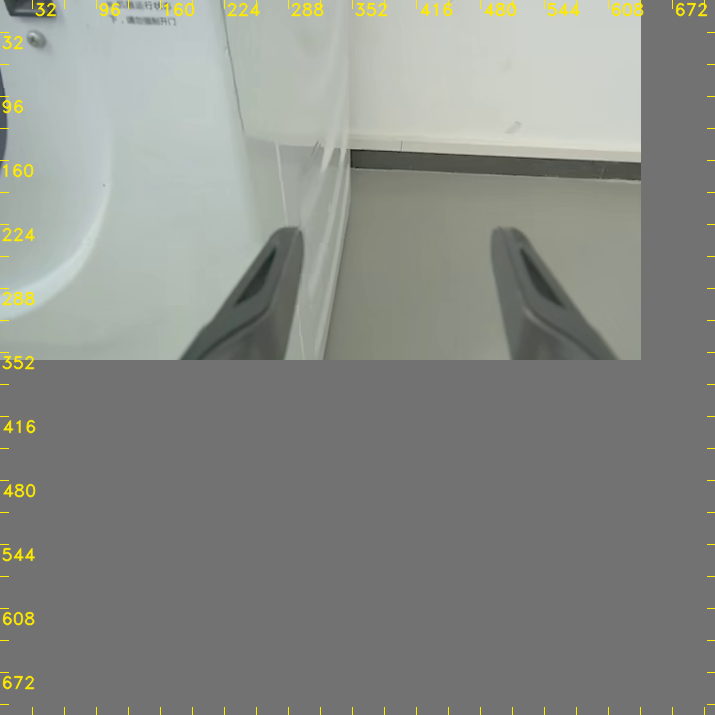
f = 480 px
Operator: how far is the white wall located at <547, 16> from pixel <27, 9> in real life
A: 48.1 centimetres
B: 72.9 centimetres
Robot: B
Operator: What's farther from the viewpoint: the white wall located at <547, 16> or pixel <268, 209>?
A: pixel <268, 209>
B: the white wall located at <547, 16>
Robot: B
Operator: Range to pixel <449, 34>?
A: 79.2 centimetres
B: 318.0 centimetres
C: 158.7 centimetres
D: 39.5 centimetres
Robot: A
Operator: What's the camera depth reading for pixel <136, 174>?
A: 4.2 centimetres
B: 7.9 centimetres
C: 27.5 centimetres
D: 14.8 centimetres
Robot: C
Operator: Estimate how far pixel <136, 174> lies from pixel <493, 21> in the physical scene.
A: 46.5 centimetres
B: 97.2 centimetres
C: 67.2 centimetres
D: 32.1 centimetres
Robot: C
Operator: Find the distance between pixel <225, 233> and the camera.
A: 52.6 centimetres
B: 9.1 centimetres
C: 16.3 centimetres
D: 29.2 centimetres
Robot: D
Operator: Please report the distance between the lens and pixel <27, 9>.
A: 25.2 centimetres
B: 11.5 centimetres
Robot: A
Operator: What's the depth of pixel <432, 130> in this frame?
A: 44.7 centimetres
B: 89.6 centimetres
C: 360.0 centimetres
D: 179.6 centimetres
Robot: B
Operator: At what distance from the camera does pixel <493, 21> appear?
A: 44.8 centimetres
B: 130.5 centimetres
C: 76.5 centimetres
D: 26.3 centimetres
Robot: C
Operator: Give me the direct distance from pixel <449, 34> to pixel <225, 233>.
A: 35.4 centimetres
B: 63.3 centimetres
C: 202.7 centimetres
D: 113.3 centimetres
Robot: B
